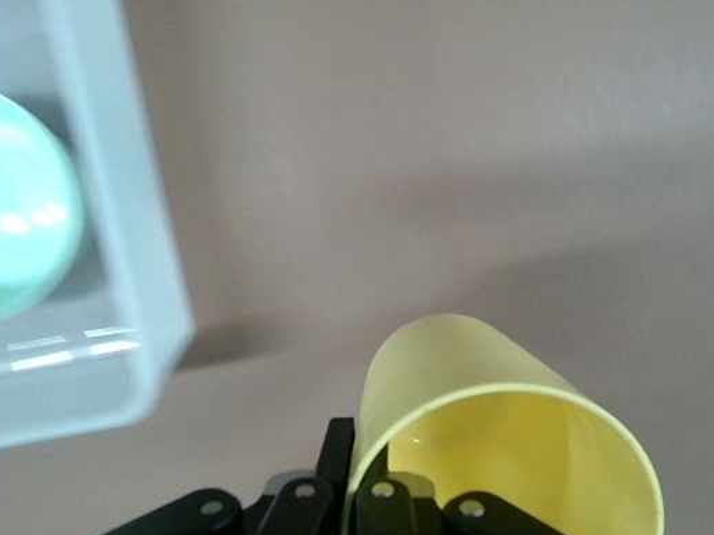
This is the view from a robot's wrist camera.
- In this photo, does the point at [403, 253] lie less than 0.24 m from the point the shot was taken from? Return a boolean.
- False
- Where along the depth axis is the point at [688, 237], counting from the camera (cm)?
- Estimated at 32.5 cm.
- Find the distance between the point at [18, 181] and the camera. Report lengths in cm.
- Close to 31.3 cm.
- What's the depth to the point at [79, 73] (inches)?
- It's about 8.6 in away.
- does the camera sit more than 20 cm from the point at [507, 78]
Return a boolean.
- True
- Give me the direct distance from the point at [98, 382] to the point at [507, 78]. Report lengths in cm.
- They're about 28.1 cm apart.
